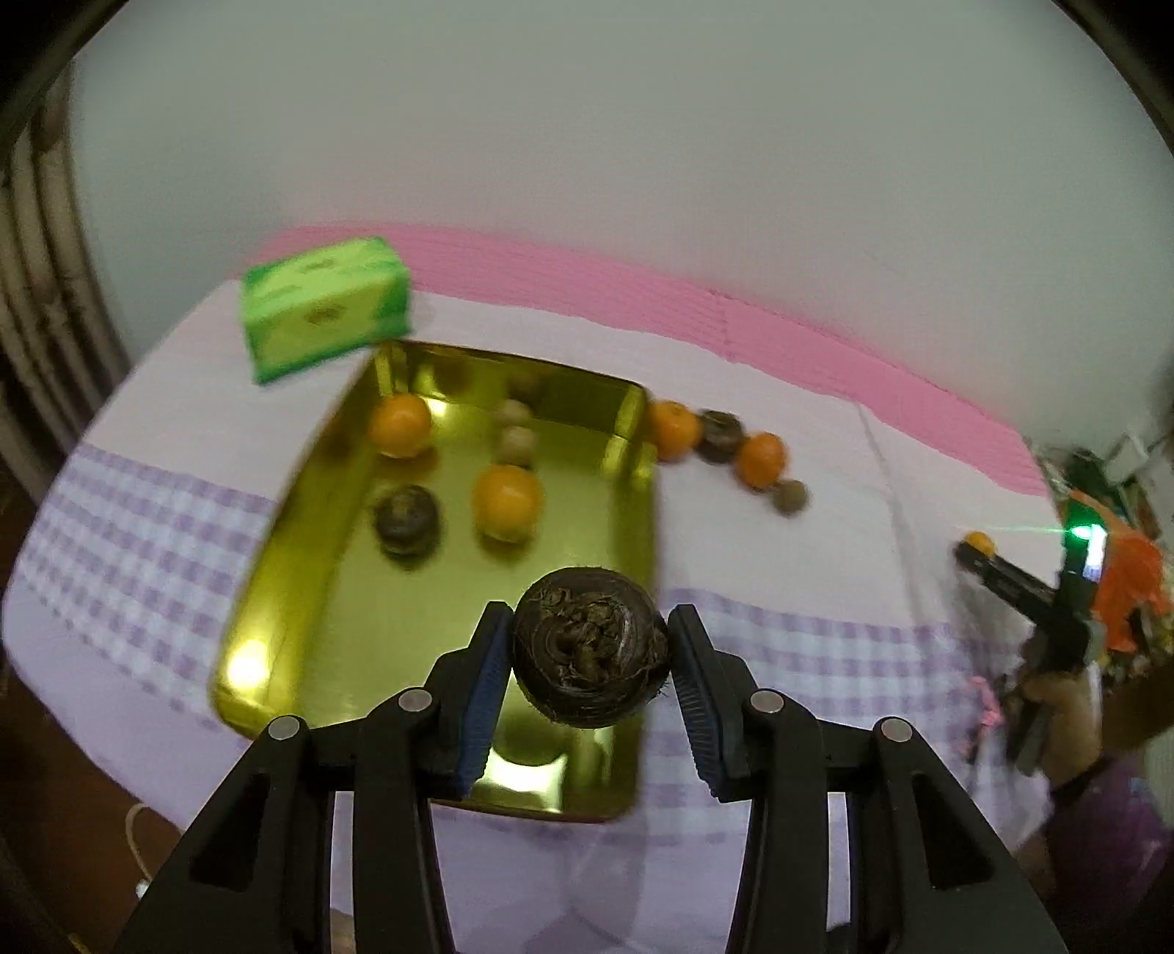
Name the smaller of the two real objects: the dark brown round fruit at column 588, row 634 or the green tissue pack.

the dark brown round fruit

Relative to the photo, should the green tissue pack be pushed down or up so it arrives at the dark brown round fruit at column 588, row 634?

down

I need the image direction: is the green tissue pack up or down from the gold tin tray at column 336, row 627 in this shot?

up

Horizontally, relative to the green tissue pack, is the dark brown round fruit at column 588, row 634 left or right in the picture?

right

Would a person carrying the gold tin tray at column 336, row 627 over to the dark brown round fruit at column 588, row 634 have to move it toward the right or the left side of the photo?

right

When the dark brown round fruit at column 588, row 634 is moved over to the green tissue pack, does it end up farther from the camera or closer to it?

farther

Quick one: is the dark brown round fruit at column 588, row 634 closer to the lens than the gold tin tray at column 336, row 627, or farther?

closer

